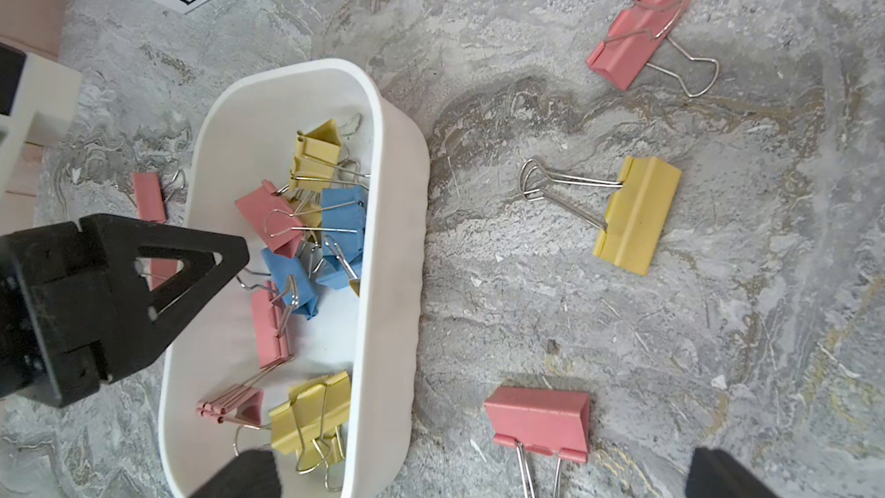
[request] If the gripper swept sideways toward the yellow binder clip at pixel (631, 224), which of its sides, left or right, would the gripper reach first, as seen from the camera?
[reply] Left
[request] Suppose someone pokes the yellow binder clip at pixel (631, 224) so it slides right in the picture; does it go toward the centre or away from the centre of the frame?
[reply] Away from the centre
